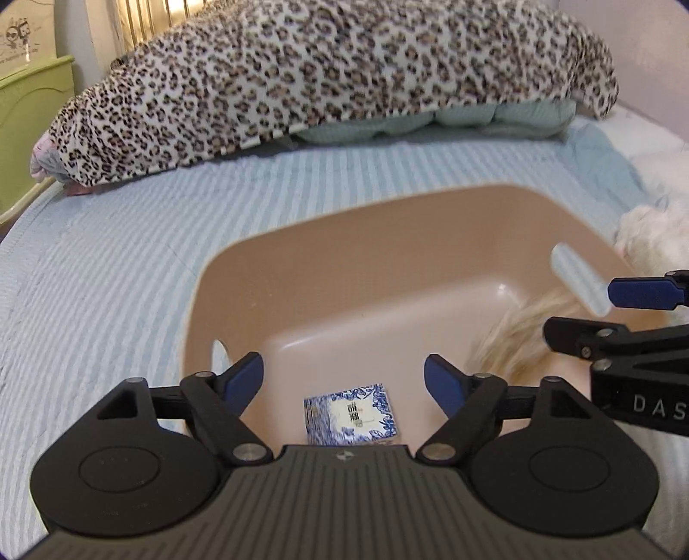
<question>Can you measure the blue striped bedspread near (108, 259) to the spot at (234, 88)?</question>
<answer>0.378 metres</answer>
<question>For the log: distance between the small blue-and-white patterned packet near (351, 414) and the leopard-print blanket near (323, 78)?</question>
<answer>0.546 metres</answer>
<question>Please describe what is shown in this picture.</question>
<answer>A tan basket holding a small blue-and-white patterned packet and a pale, blurred, hair-like item rests on a blue striped bedspread, with a leopard-print cover behind it and a dark gripper in the foreground.</answer>
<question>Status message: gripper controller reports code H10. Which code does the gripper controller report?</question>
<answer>The gripper controller reports code H10.</answer>
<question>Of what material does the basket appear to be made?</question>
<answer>The basket appears to be made of plastic.</answer>
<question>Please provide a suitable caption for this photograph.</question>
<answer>A gripper faces an open container on a neatly covered bed.</answer>
